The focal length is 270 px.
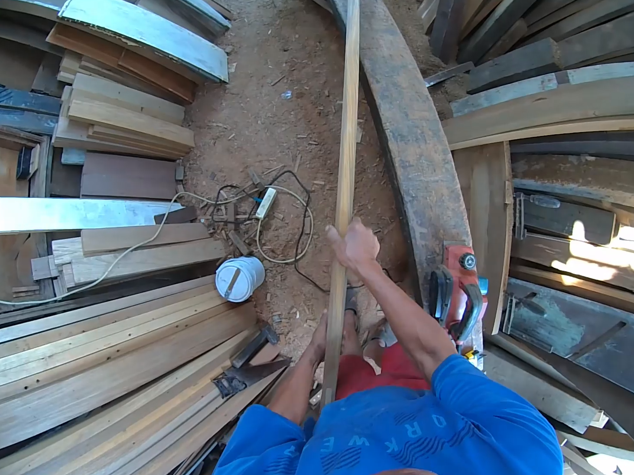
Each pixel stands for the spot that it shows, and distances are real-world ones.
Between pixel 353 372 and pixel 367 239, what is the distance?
0.42 metres

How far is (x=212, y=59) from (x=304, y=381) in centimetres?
164.6

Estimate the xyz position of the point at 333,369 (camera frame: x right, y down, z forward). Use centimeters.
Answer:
(3.8, 30.9, 56.9)

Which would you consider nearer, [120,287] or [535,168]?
[535,168]

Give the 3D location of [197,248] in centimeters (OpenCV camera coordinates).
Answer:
(-57.9, 4.9, 120.3)

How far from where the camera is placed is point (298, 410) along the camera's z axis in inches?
18.30

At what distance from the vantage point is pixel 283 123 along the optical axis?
1.33 metres

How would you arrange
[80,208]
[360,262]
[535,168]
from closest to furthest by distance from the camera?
[360,262] → [535,168] → [80,208]

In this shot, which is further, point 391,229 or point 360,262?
point 391,229

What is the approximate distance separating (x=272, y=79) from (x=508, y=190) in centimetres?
133.8

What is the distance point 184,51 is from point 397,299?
1591 mm

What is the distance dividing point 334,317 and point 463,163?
2.897ft

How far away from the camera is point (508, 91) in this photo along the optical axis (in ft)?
2.27

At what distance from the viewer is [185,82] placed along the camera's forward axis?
1257mm

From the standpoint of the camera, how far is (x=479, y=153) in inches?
35.20

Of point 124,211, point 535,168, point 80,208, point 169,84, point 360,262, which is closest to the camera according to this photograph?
point 360,262

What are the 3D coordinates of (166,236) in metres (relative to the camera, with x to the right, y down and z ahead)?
(-0.687, -0.008, 1.087)

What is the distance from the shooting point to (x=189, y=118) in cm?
137.1

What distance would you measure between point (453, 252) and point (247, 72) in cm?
149.7

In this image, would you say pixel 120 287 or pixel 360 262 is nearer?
pixel 360 262

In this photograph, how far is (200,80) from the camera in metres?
1.35

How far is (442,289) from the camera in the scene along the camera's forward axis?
60.6 centimetres

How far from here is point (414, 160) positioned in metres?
0.67
